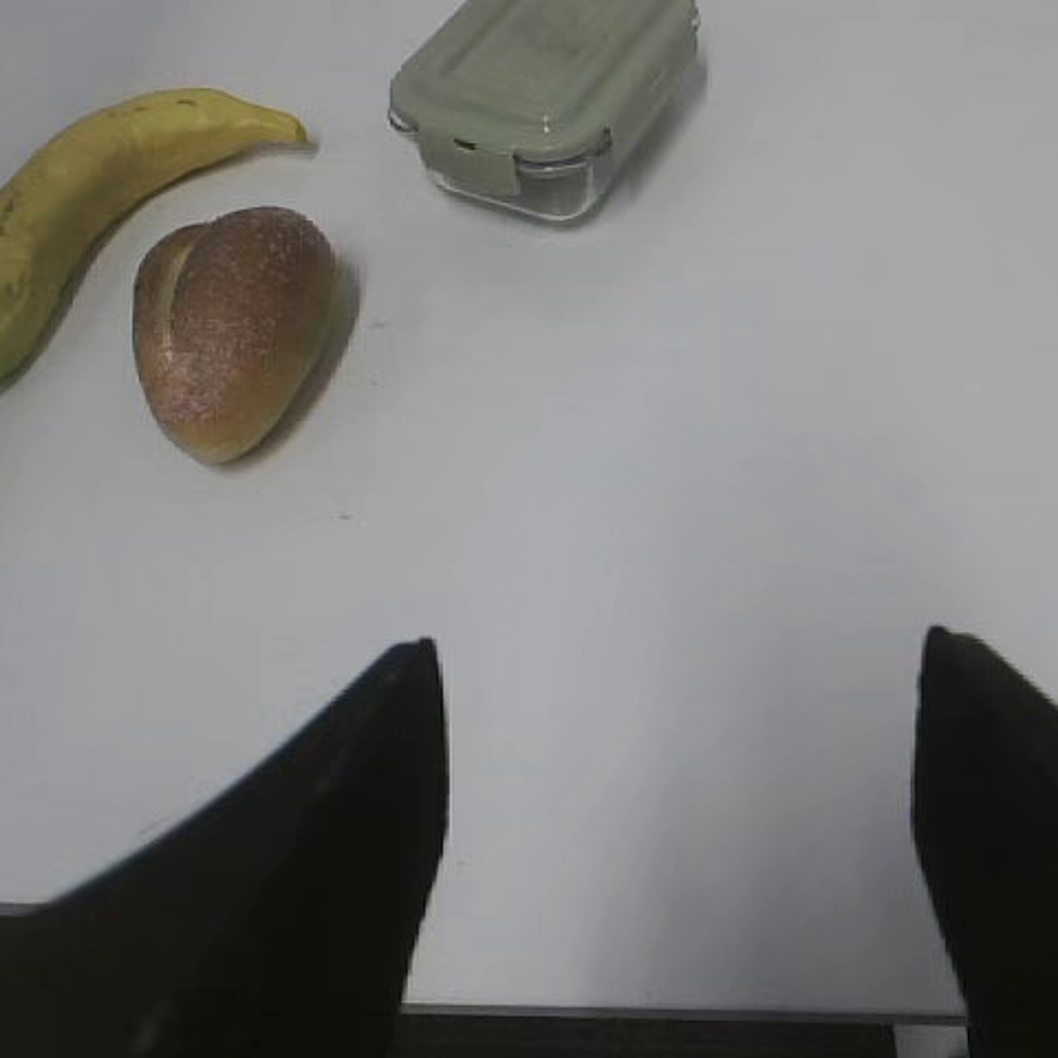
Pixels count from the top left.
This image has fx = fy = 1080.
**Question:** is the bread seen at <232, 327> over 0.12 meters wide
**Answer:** no

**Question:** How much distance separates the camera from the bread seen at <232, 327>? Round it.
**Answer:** 38 centimeters

